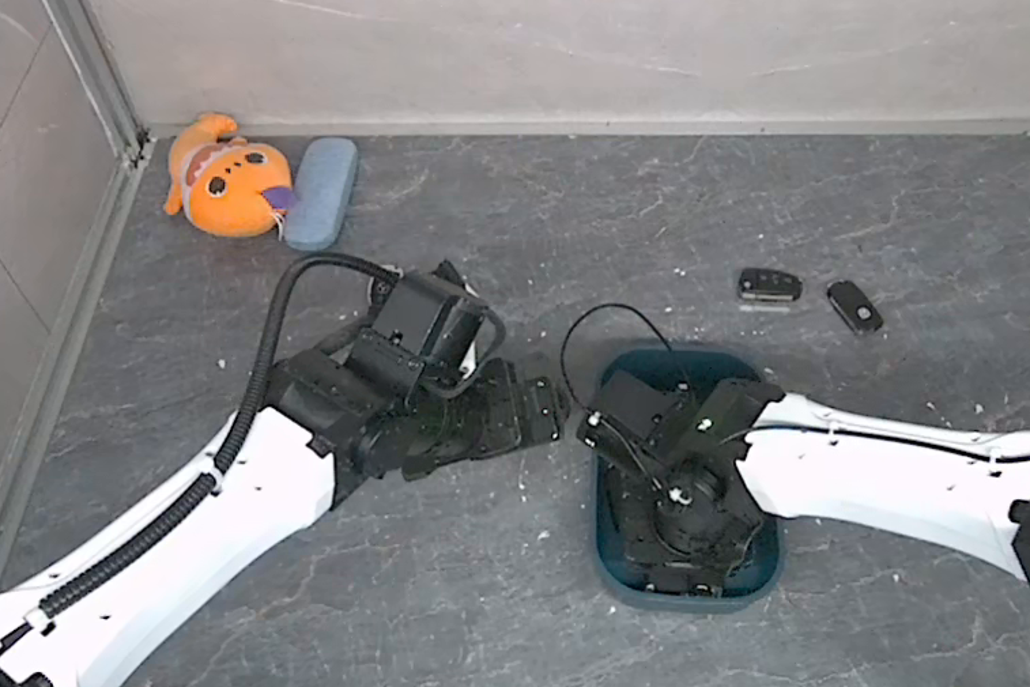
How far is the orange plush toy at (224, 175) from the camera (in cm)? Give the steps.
Actual span ≈ 12.4 cm
Edges: (170, 164), (278, 186)
Span in the image = √((278 - 170)² + (186 - 164)²) = 110 px
Focal length ≈ 990 px
Distance = focal length × actual span / span in the image = 990 × 12.4 / 110 = 111.6 cm
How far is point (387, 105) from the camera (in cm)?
125.1
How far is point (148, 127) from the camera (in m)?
1.270
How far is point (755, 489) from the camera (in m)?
0.613
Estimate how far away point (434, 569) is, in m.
0.889
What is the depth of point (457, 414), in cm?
68.8
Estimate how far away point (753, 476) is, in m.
0.607
